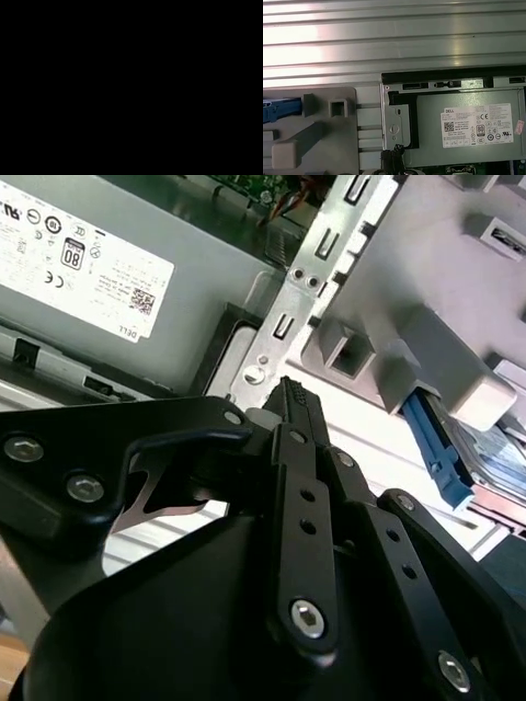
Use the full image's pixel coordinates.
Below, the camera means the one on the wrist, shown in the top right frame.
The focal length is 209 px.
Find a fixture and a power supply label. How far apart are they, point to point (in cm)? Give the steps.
Fixture: pixel (294, 144), depth: about 23.4 cm
Power supply label: pixel (478, 126), depth: about 22.1 cm
Gap in the image plane: about 20.3 cm
Depth gap = 23.4 - 22.1 = 1.3 cm
Distance = sqrt(gap in the image plane^2 + depth gap^2) = sqrt(20.3^2 + 1.3^2) = 20.3 cm
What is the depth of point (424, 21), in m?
0.382
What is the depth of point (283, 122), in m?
0.364
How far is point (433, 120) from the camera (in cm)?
22.0
